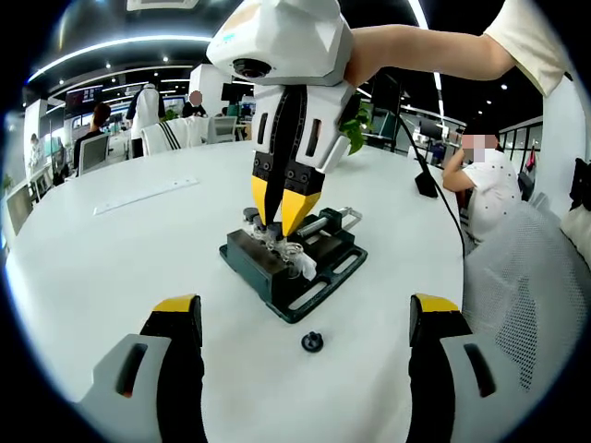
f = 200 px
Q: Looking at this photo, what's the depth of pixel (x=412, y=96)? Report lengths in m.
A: 4.441
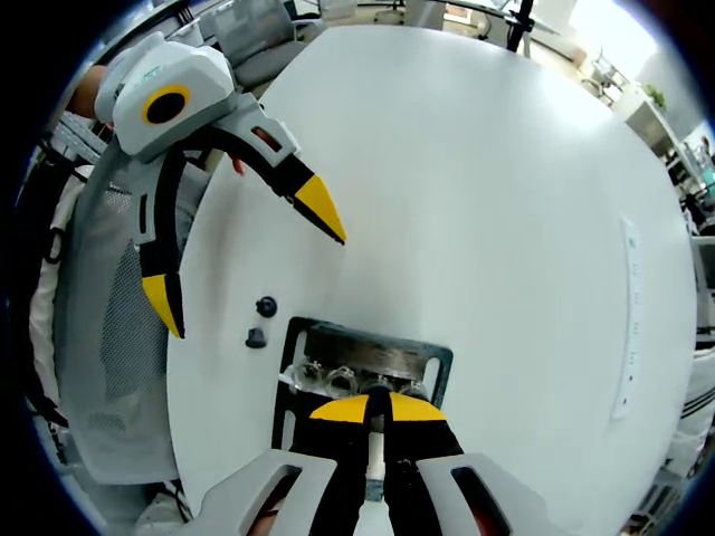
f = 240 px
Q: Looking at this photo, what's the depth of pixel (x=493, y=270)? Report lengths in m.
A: 0.196
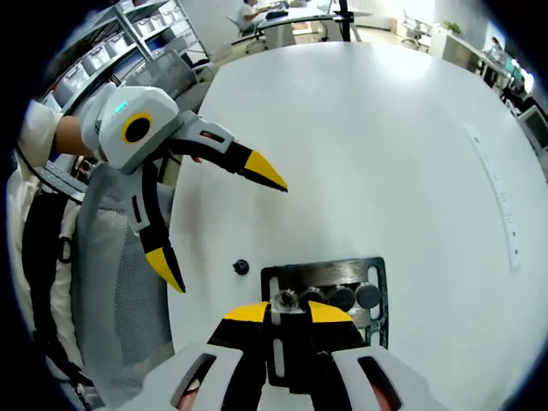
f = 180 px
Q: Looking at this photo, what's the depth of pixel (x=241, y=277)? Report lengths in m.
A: 0.209
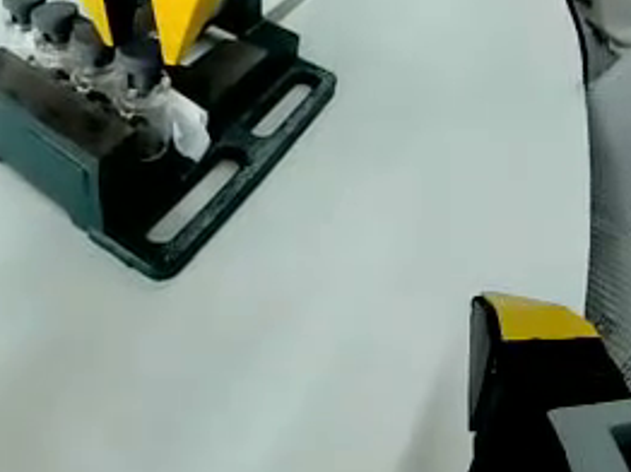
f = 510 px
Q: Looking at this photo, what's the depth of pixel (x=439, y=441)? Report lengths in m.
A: 0.166
